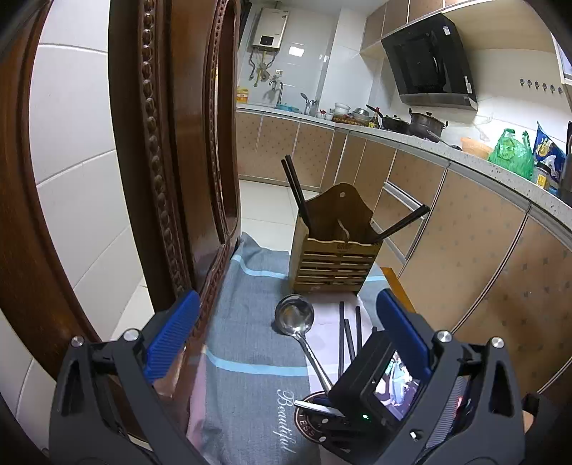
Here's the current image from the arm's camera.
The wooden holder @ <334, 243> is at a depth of 33.8 cm.
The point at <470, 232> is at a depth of 54.0 cm.
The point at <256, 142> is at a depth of 210.3 cm.
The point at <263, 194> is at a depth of 202.7 cm.
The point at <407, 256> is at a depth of 86.0 cm.
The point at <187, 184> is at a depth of 19.6 cm.
